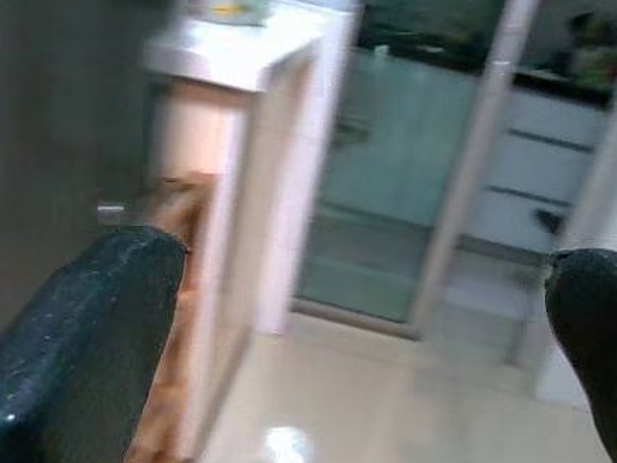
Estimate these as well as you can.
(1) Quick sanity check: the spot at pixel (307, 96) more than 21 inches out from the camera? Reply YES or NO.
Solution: YES
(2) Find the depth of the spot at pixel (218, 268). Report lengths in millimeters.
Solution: 856 millimeters
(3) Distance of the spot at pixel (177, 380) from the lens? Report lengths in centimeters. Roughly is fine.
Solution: 89 centimeters
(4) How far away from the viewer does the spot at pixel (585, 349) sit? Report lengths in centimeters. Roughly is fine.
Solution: 9 centimeters
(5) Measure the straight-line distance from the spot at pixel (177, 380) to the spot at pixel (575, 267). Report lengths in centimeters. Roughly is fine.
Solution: 86 centimeters
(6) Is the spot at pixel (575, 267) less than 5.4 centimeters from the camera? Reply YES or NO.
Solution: NO
